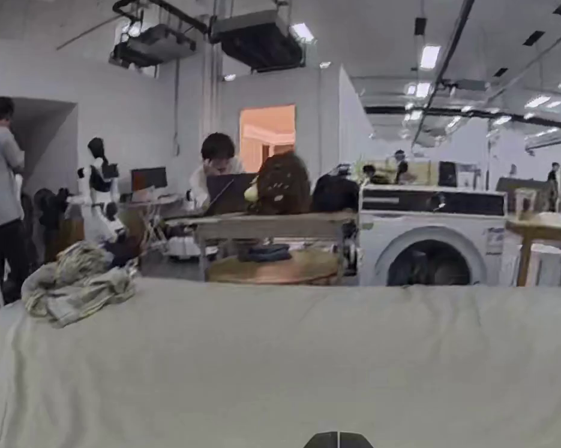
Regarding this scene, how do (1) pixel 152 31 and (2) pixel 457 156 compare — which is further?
(2) pixel 457 156

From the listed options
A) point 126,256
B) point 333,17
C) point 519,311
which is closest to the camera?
point 519,311

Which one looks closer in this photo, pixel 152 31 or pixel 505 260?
pixel 505 260

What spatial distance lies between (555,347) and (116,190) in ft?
14.013

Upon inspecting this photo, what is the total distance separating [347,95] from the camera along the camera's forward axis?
658.8 centimetres

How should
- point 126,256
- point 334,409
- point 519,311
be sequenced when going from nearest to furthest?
point 334,409
point 519,311
point 126,256

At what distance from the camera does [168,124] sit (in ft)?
20.208

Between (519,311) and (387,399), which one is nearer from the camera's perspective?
(387,399)

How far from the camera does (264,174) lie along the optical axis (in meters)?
1.488

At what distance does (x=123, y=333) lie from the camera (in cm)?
67.8

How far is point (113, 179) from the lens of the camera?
366.6 cm

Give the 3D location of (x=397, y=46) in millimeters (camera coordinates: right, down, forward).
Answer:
(2548, -4330, 7180)

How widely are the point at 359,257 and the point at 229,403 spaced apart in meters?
0.996

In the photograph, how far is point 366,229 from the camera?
4.281 feet

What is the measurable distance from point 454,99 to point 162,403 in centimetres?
867.8

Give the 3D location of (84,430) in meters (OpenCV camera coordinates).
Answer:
(-0.279, 0.257, 0.357)

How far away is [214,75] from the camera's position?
20.586ft

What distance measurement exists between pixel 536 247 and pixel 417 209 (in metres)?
1.624

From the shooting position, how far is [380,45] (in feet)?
23.851

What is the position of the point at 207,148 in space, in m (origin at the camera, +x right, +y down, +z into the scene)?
(-0.480, -0.495, 2.191)

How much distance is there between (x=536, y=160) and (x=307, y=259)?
7189 millimetres

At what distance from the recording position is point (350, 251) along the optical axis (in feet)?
5.413

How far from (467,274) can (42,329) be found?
145.0 centimetres
